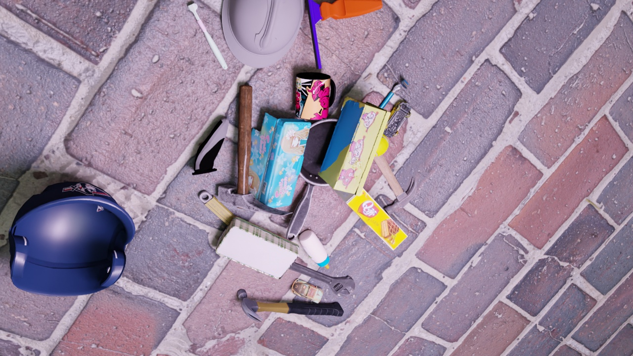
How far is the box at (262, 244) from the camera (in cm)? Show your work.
Edge pixels: (222, 232), (291, 264)
Physical span ≈ 20.3 cm
Span in the image = sqrt((291 - 222)^2 + (264 - 232)^2) = 76 px
Focal length ≈ 450 px
Distance = focal length * physical span / span in the image = 450 * 20.3 / 76 = 120.2 cm
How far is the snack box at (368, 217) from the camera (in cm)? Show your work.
Edge pixels: (337, 190), (394, 249)
Physical span ≈ 23.1 cm
Span in the image = sqrt((394 - 337)^2 + (249 - 190)^2) = 82 px
Distance = focal length * physical span / span in the image = 450 * 23.1 / 82 = 126.8 cm
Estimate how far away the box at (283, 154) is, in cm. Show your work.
Edge pixels: (288, 118), (268, 206)
Physical span ≈ 22.7 cm
Span in the image = sqrt((288 - 268)^2 + (206 - 118)^2) = 90 px
Distance = focal length * physical span / span in the image = 450 * 22.7 / 90 = 113.5 cm
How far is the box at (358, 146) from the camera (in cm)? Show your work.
Edge pixels: (368, 103), (338, 190)
Physical span ≈ 22.7 cm
Span in the image = sqrt((368 - 338)^2 + (190 - 103)^2) = 92 px
Distance = focal length * physical span / span in the image = 450 * 22.7 / 92 = 111.0 cm
